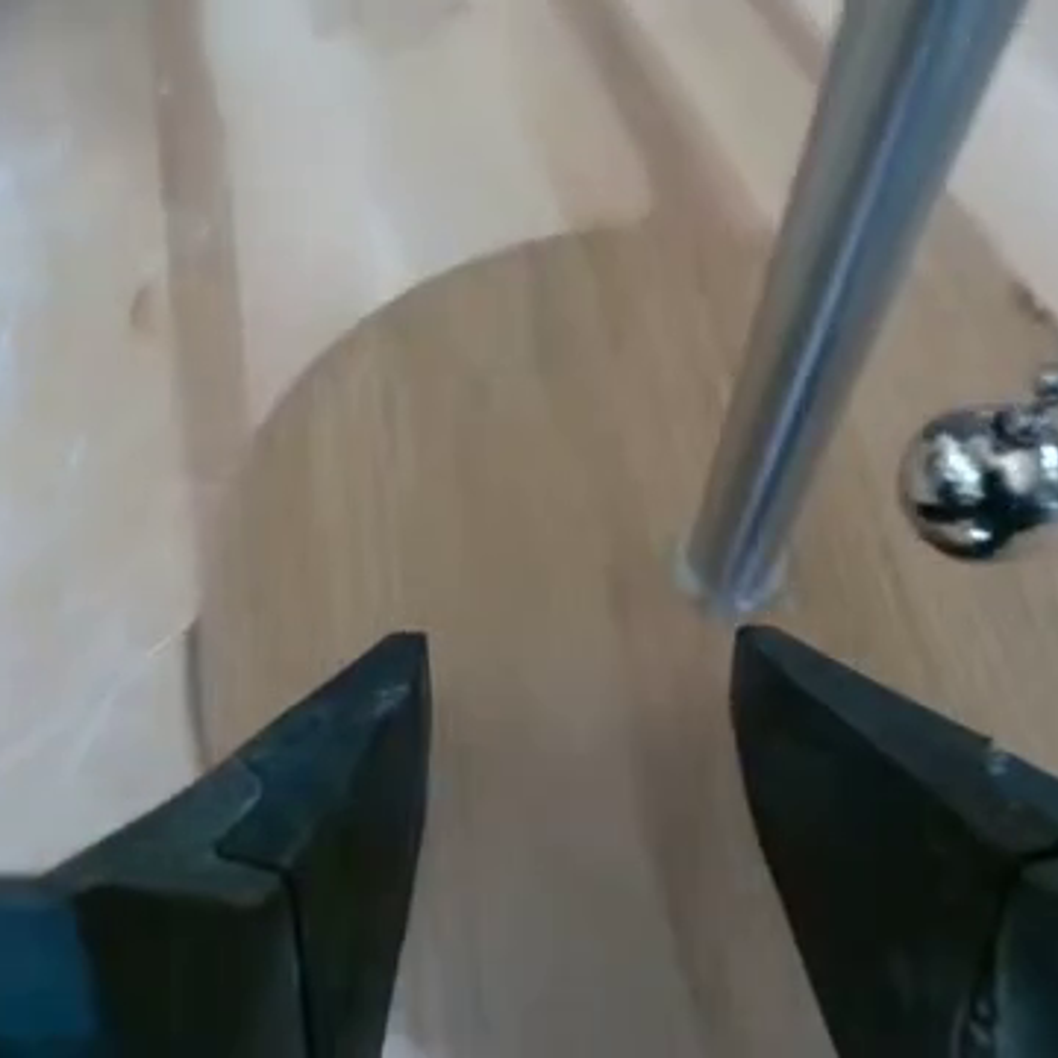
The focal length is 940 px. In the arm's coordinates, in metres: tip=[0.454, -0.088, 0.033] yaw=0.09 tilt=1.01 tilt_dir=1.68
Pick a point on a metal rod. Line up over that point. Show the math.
Metal rod: pixel (927, 54)
Where the gripper would land: (582, 782)
Error right in the image ≈ 0.022 m
Error up in the image ≈ 0.017 m
Image right, in the arm's axes = (cos(yaw), sin(yaw)) = (cos(0.09), sin(0.09)) = (0.996, 0.090)
Image up, in the arm's axes = (-sin(yaw), cos(yaw)) = (-0.090, 0.996)
Move = error right × image right + error up × image up = 0.022 × (0.996, 0.090) + 0.017 × (-0.090, 0.996) = (0.020, 0.019) m
Goal = tip + move = (0.454, -0.088) + (0.020, 0.019) = (0.474, -0.069) m
Distance to move = √(0.020² + 0.019²) = 0.028 m
Lined up to begin with (within 0.02 m)? 0.028 ≥ 0.02, so no
